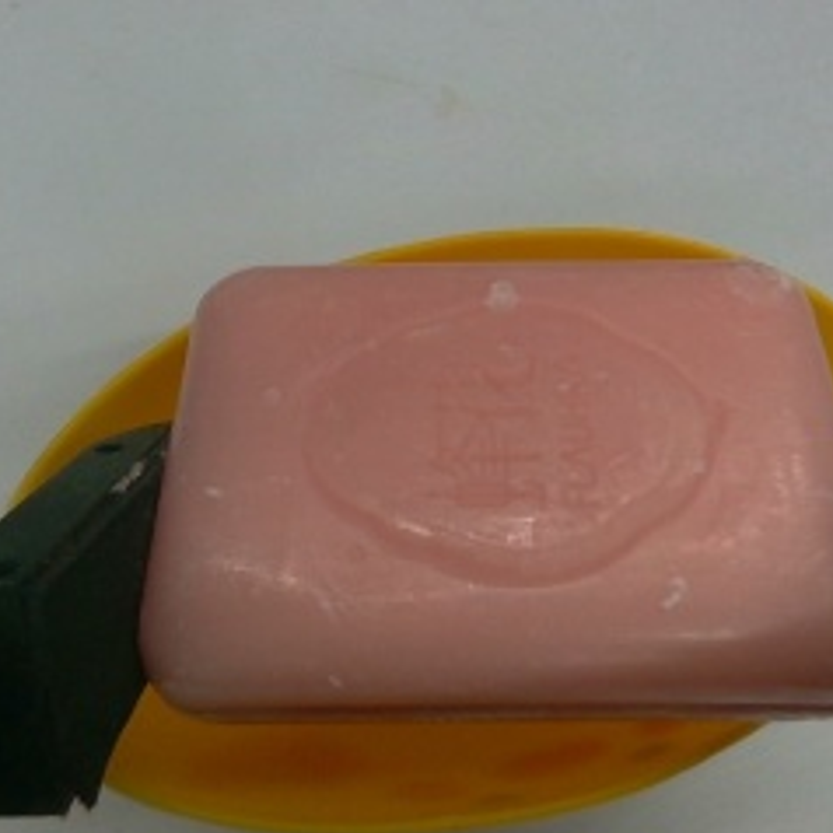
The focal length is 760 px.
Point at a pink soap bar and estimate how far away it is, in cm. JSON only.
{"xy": [512, 505], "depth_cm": 7.2}
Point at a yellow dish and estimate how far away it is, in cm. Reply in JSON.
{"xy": [351, 799], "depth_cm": 9.7}
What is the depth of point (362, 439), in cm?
7.6
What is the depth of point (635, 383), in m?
0.08
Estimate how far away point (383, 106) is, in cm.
18.9
